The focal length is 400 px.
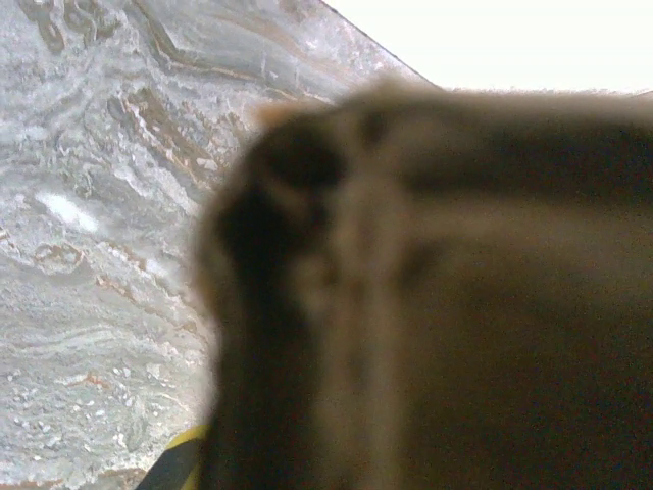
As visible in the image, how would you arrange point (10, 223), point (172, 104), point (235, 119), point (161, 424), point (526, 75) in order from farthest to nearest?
point (526, 75), point (235, 119), point (172, 104), point (161, 424), point (10, 223)

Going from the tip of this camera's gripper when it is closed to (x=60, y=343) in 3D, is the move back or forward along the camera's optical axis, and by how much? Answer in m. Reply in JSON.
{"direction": "forward", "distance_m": 0.116}

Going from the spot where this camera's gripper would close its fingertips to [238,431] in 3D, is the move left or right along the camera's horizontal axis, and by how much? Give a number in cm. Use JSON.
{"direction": "left", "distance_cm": 1.7}

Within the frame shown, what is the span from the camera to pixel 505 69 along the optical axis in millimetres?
561

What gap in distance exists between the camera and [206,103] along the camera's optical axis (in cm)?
29.4

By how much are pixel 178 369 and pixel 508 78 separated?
584mm

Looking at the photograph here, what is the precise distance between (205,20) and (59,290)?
22.0 centimetres

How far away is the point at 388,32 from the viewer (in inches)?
18.53

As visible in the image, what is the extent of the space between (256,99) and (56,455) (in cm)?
27.3

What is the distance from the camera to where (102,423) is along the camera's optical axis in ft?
0.717

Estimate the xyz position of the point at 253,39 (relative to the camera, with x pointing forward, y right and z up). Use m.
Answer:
(0.336, -0.066, 0.174)

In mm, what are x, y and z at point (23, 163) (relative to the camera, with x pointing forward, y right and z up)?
(206, -160, 43)

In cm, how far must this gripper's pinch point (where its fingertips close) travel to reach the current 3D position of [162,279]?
19.5

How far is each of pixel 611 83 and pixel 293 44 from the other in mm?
529

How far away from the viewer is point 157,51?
0.270 meters

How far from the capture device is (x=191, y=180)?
10.91 inches

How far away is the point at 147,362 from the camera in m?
0.240

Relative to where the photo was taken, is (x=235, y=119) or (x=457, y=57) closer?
(x=235, y=119)

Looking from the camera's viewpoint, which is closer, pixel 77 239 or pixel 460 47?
pixel 77 239

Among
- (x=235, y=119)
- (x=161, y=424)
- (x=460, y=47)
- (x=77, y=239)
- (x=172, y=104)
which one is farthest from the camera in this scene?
(x=460, y=47)

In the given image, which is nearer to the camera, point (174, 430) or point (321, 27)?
point (174, 430)

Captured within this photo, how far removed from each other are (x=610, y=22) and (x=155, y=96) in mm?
522

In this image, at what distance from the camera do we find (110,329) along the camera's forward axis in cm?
22.8

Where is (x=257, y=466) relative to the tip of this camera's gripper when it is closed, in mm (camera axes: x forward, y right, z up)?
(-34, -12, 3)

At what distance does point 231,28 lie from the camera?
1.048 ft

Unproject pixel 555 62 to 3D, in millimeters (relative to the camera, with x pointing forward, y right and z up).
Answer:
(550, 311, 254)

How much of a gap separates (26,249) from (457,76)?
55.8 centimetres
